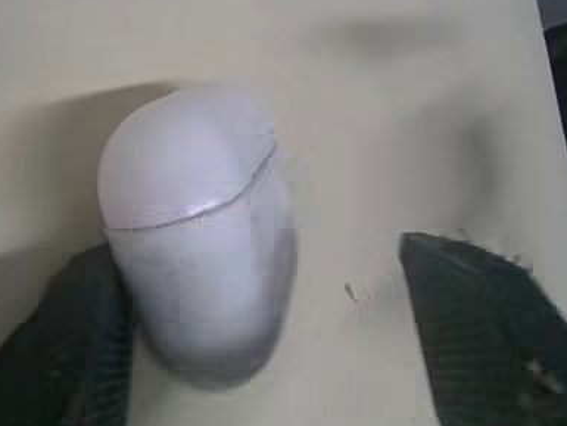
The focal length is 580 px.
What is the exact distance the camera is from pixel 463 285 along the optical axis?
8.2cm

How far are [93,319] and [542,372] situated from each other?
54 mm

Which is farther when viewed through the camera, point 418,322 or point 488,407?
point 418,322

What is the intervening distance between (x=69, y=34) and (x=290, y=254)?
5.0 centimetres

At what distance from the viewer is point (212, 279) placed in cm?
8.1

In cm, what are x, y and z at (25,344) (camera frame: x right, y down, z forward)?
(-3.3, 1.7, 7.0)

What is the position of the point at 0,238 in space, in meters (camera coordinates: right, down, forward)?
(-0.038, 0.003, 0.074)

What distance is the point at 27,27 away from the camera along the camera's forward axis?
80 mm

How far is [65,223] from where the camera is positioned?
8.1 cm

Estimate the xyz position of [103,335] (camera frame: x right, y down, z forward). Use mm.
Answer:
(-24, 16, 74)

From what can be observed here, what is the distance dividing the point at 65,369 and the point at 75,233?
2.3cm

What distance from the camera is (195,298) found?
0.268 ft

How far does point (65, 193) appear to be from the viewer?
0.269ft

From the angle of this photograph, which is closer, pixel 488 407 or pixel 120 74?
pixel 488 407

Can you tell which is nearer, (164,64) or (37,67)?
(37,67)

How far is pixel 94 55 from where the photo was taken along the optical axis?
3.52 inches

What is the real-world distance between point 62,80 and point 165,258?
32 millimetres

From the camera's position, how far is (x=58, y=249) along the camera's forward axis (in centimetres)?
8.0

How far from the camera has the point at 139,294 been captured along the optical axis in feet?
0.272

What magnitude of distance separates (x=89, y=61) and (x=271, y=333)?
51mm
